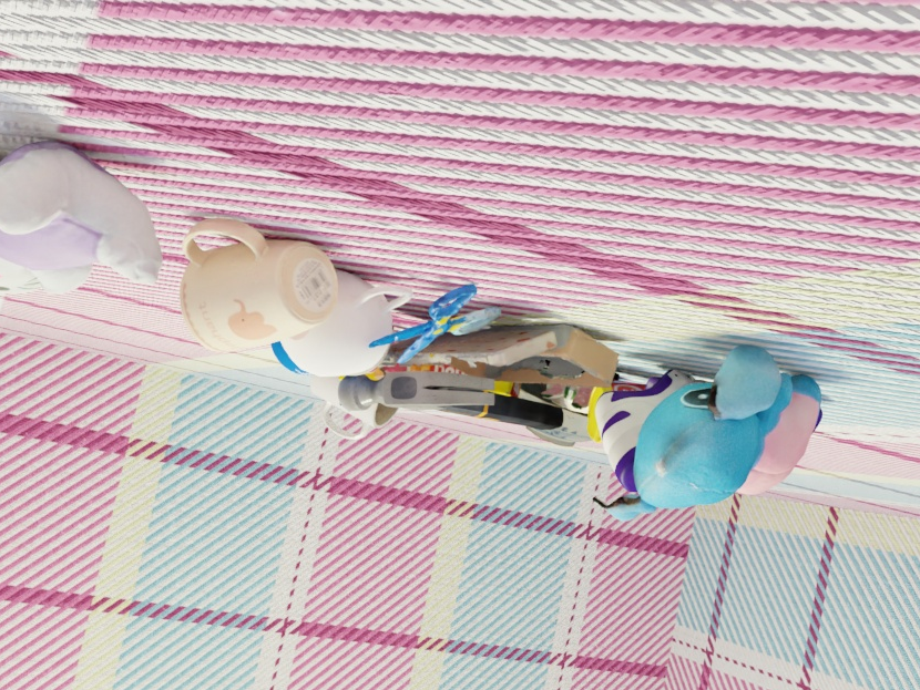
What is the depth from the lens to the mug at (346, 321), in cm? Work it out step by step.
Edge pixels: (388, 286), (307, 374)
Real size across the line of sight ≈ 9.9 cm
Size in pixels = √((388 − 307)² + (374 − 286)²) = 120 px
Focal length ≈ 1020 px
Distance from the camera = focal length × real size / size in pixels = 1020 × 9.9 / 120 = 84.2 cm
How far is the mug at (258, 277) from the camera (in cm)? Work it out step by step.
Edge pixels: (180, 285), (337, 285)
Real size across the line of sight ≈ 12.0 cm
Size in pixels = 337 − 180 = 157 px
Distance from the camera = focal length × real size / size in pixels = 1020 × 12.0 / 157 = 78.0 cm
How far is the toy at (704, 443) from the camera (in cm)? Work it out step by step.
Edge pixels: (597, 439), (821, 389)
Real size across the line of sight ≈ 20.0 cm
Size in pixels = √((821 − 597)² + (439 − 389)²) = 230 px
Distance from the camera = focal length × real size / size in pixels = 1020 × 20.0 / 230 = 88.7 cm
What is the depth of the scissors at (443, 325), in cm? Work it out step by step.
Edge pixels: (369, 347), (475, 293)
Real size across the line of sight ≈ 9.9 cm
Size in pixels = √((475 − 369)² + (347 − 293)²) = 119 px
Distance from the camera = focal length × real size / size in pixels = 1020 × 9.9 / 119 = 84.9 cm
